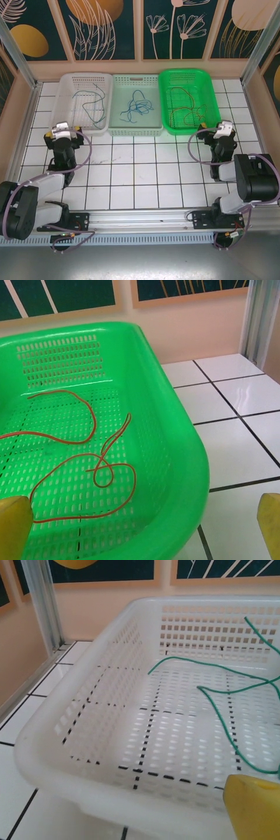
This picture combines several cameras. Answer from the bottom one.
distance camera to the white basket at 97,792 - 119mm
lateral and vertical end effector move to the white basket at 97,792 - 7mm to the left, 23mm down
